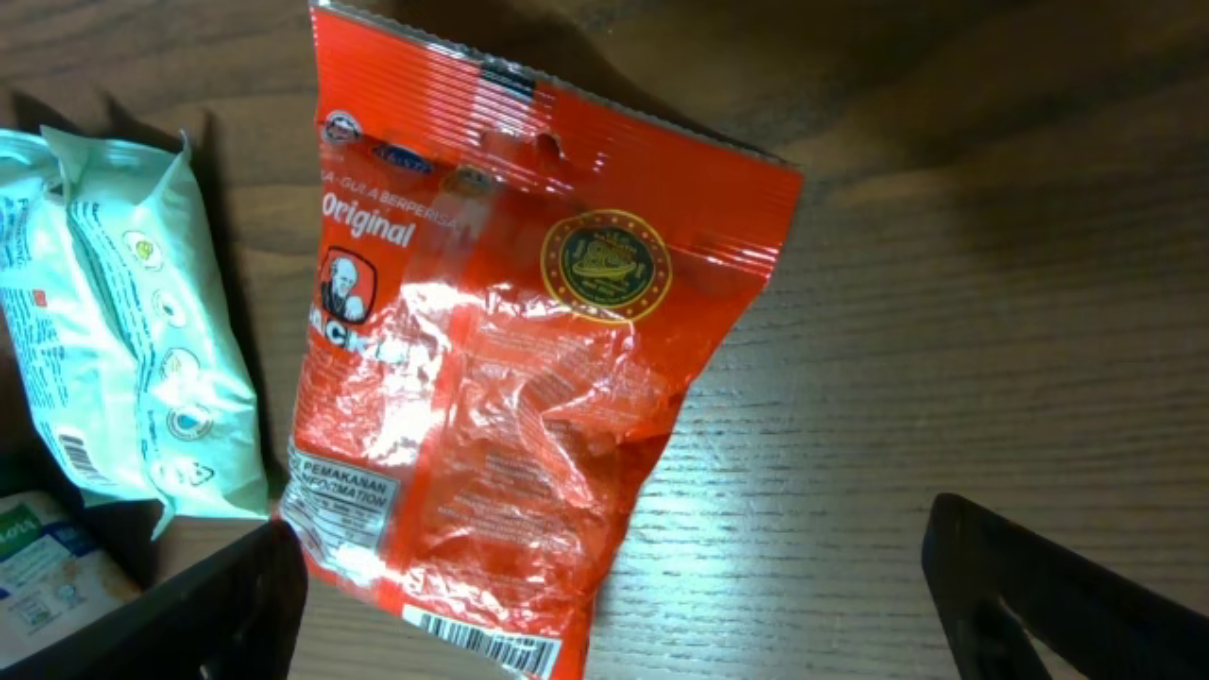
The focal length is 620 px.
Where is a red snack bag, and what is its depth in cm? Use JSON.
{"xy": [552, 242], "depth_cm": 13.5}
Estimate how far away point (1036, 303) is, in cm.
13.7
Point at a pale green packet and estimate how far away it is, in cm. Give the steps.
Position in the image: (140, 393)
Edge pixels: (70, 135), (172, 515)
Apparent size = √((172 − 70)² + (515 − 135)²) = 393 px
Actual size ≈ 12.2 cm
Depth = focal length × actual size ÷ apparent size = 620 × 12.2 ÷ 393 = 19.2 cm
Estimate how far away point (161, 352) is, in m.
0.188
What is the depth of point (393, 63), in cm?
13.2
